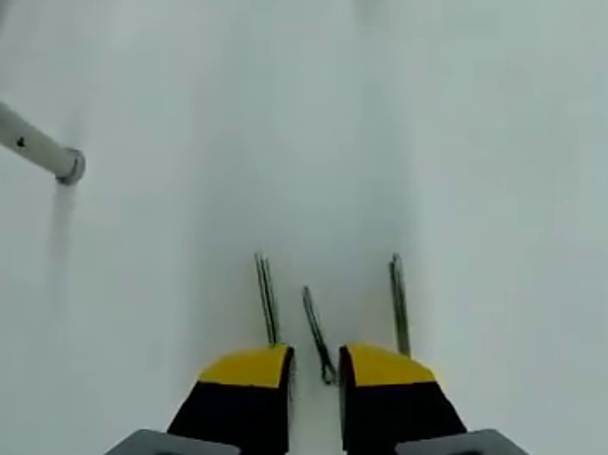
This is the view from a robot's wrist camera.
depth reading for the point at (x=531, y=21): 6.1 inches
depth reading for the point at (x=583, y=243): 5.2 inches
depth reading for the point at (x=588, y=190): 5.4 inches
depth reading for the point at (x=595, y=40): 6.0 inches
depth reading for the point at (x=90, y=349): 5.2 inches
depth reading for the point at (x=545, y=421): 4.7 inches
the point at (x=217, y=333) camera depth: 5.3 inches
